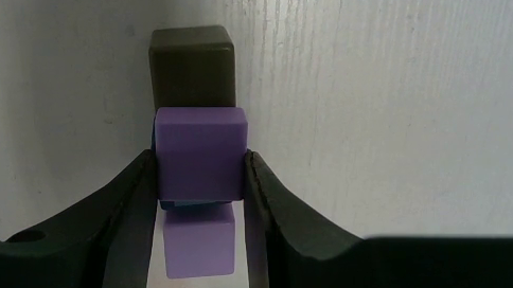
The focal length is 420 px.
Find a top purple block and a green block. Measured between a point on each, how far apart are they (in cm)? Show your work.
Top purple block: pixel (201, 141), depth ≈ 13.8 cm
Green block: pixel (192, 61), depth ≈ 14.1 cm
Offset across the image ≈ 2.7 cm
Depth offset = 14.1 − 13.8 = 0.3 cm
Distance = √(offset across the image² + depth offset²) = √(2.7² + 0.3²) = 2.7 cm
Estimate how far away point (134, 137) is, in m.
0.183
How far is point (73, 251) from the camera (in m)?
0.062
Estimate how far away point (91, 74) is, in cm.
17.0
